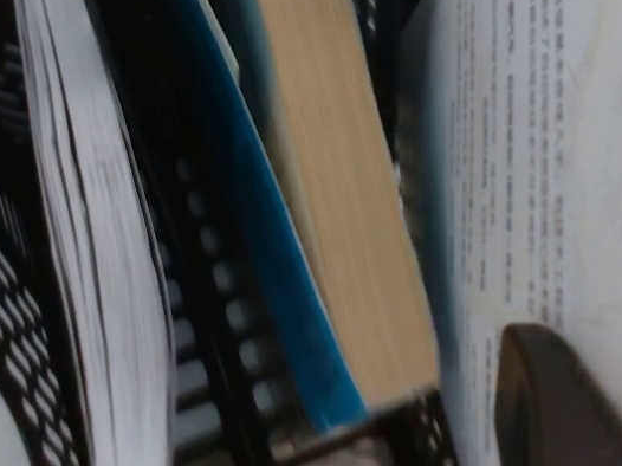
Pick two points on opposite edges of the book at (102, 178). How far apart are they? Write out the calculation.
Actual size ≈ 2.2 cm
Opposite edges: (41, 189), (137, 172)
Size in the image = √((137 - 41)² + (189 - 172)²) = 97 px
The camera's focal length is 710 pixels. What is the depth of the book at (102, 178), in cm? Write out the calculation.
Distance from the camera = focal length · actual size / size in the image = 710 · 2.2 / 97 = 16.1 cm
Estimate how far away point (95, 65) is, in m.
0.179
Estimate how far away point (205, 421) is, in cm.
38.5
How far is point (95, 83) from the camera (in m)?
0.178
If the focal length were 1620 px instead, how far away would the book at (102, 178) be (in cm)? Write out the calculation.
Distance from the camera = focal length · actual size / size in the image = 1620 · 2.2 / 97 = 36.7 cm
